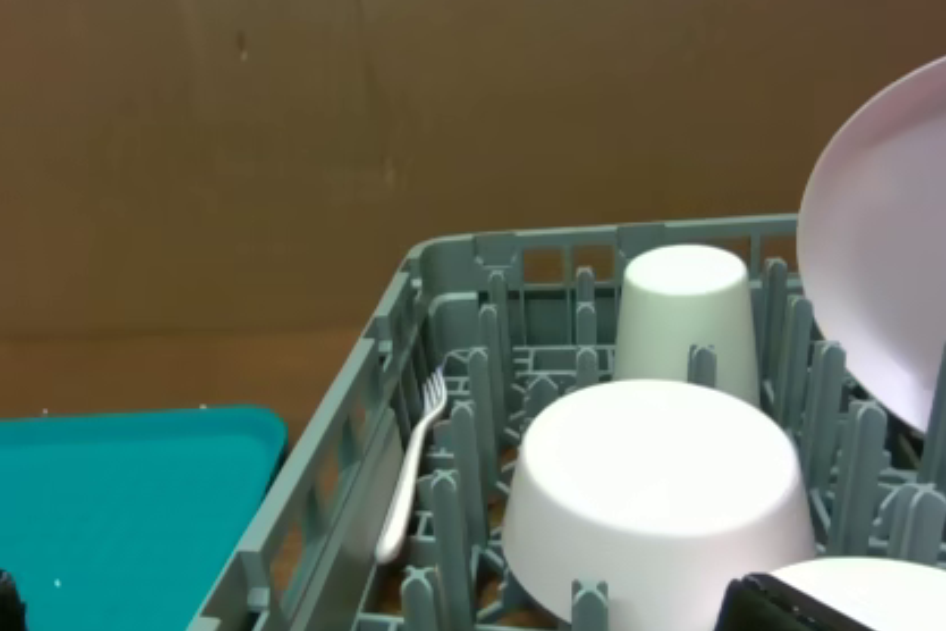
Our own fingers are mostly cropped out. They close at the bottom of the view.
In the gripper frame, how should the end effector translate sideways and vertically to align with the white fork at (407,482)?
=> Right 1.6 cm; down 14.9 cm
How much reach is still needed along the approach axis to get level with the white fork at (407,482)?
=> Approximately 24.0 cm
